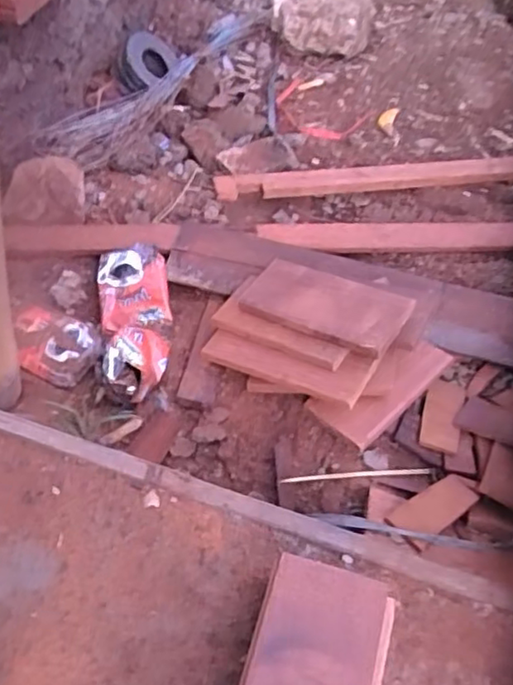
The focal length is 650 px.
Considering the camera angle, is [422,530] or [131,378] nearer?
[422,530]

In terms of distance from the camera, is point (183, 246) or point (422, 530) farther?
point (183, 246)

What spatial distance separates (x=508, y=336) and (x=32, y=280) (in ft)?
1.547

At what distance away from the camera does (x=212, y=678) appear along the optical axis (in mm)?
393

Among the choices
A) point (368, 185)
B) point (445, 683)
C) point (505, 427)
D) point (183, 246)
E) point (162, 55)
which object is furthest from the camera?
point (162, 55)

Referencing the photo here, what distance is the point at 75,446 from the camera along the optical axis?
0.468 meters

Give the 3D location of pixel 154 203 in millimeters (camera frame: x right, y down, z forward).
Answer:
(-112, -152, 716)

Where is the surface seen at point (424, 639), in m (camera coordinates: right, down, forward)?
(0.107, 0.189, 0.410)

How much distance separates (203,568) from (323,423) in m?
0.172

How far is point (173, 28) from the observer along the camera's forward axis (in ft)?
2.944

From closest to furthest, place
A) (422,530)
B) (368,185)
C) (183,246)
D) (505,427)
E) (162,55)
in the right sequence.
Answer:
(422,530) < (505,427) < (183,246) < (368,185) < (162,55)

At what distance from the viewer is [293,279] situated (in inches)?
23.06

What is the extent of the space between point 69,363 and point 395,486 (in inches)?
12.27

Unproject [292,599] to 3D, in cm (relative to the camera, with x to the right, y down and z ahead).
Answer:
(2.1, 14.7, 37.0)

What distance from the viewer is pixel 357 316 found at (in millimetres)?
536

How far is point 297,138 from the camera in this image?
2.689 ft

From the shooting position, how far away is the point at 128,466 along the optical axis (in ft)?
1.521

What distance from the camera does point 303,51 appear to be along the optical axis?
91.5 cm

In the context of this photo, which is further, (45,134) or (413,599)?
(45,134)

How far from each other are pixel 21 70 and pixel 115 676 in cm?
58.4

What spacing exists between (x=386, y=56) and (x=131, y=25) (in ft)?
1.164

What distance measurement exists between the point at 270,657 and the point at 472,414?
0.298m

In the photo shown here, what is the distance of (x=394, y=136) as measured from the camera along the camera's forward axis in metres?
0.802
